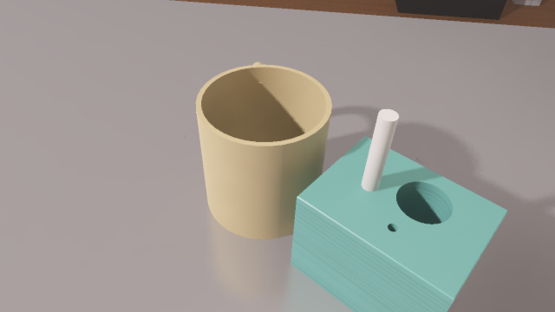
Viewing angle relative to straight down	46 deg
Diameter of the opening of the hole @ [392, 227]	5 mm
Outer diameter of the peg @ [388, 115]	9 mm
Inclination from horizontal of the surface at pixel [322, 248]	90 deg
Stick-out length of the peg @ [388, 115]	47 mm
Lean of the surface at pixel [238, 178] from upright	0 deg
